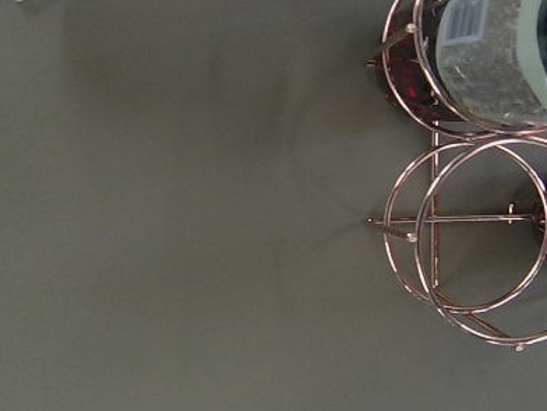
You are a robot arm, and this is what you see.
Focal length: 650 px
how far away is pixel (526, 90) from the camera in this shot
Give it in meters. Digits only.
0.219

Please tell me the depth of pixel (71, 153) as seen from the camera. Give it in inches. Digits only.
14.3

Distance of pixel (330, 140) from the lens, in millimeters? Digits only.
378

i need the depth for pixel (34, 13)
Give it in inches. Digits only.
14.1

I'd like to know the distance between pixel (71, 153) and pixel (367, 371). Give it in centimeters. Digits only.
21.1

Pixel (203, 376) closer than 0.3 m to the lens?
no

